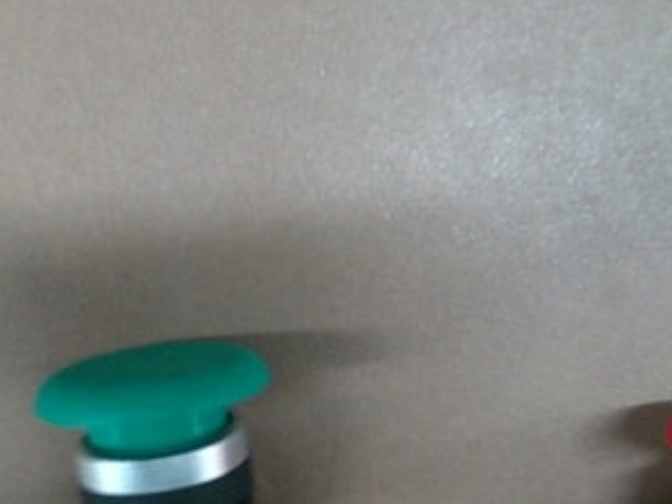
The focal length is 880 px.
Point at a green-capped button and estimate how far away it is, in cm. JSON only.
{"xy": [160, 398], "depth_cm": 13.3}
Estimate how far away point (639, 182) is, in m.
0.148
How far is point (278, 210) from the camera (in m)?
0.155
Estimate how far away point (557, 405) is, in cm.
15.5
